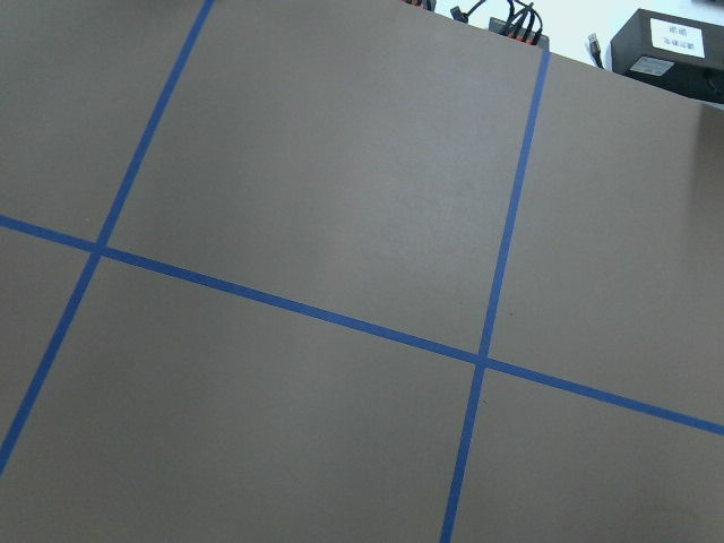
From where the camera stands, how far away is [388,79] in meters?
0.605

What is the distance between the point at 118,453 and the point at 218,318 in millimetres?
144

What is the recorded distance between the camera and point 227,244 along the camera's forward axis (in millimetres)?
525

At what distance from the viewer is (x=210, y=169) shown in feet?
1.785

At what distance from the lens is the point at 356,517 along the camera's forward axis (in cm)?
47.2

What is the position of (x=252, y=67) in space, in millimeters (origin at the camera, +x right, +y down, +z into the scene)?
(-123, -226, 585)

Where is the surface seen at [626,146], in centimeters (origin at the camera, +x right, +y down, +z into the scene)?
(31.5, -14.8, 62.7)

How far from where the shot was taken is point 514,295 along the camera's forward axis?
1.815 ft

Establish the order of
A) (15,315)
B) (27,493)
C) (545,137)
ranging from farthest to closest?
1. (545,137)
2. (15,315)
3. (27,493)

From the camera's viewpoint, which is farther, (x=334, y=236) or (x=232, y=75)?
(x=232, y=75)

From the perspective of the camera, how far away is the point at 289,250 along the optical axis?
532mm

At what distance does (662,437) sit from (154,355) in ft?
1.673

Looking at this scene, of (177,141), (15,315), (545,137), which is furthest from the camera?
(545,137)

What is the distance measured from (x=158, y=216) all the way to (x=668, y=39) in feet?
2.355

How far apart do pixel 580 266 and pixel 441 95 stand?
0.822 ft

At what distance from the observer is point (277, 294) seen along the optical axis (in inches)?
20.38

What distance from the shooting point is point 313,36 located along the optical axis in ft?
1.991

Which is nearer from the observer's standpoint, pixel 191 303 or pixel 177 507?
pixel 177 507

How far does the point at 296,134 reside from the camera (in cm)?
56.9

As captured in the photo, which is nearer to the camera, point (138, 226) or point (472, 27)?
point (138, 226)

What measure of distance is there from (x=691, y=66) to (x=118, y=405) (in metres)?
0.833

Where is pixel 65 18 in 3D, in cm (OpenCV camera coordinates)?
(-32.6, -27.5, 56.9)

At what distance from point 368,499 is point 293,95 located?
1.394ft
